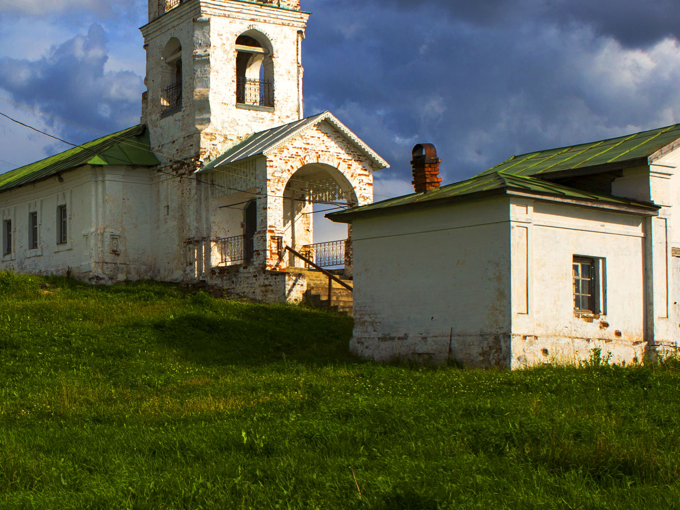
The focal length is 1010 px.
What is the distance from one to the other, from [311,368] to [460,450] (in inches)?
291

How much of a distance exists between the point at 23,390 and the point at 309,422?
16.3ft

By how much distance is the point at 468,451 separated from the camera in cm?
984

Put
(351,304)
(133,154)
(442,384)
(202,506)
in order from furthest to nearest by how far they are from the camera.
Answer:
(133,154)
(351,304)
(442,384)
(202,506)

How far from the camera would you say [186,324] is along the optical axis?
20.6 meters

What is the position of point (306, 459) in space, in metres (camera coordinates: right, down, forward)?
(-0.32, 1.83, 9.16)

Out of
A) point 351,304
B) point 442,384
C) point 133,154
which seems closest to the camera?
point 442,384

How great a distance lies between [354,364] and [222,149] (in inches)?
484

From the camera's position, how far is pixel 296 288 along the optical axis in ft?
84.0

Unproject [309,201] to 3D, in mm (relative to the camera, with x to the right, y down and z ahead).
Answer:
(-938, -1584, 30048)

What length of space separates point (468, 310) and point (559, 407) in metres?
5.89

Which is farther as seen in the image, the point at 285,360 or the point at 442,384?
the point at 285,360

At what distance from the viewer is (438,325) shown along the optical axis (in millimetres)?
18488

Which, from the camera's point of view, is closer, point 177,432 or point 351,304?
point 177,432

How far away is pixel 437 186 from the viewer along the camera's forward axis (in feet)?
73.1

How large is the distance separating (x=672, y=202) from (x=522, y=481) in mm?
12709

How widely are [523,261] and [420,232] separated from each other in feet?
6.91

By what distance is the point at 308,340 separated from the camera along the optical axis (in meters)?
21.2

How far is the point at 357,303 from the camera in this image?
1998 cm

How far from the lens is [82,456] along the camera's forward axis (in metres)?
9.05

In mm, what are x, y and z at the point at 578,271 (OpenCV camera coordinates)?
(4075, 293, 18698)

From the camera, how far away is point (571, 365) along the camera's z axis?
58.1ft

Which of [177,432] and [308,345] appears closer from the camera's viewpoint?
[177,432]
